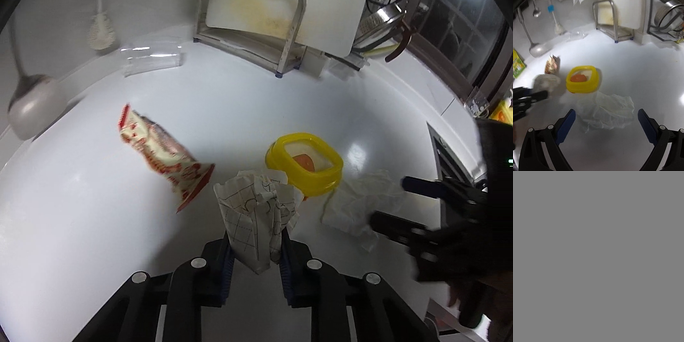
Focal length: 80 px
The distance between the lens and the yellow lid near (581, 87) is 157 mm.
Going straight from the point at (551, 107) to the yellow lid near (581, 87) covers 95 mm.
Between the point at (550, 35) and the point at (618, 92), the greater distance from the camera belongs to the point at (550, 35).
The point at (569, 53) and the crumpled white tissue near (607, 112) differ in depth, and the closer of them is the crumpled white tissue near (607, 112).
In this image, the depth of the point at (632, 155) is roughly 89 mm.
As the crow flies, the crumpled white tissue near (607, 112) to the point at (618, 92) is 54 mm.
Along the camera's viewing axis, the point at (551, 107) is 166 mm out.
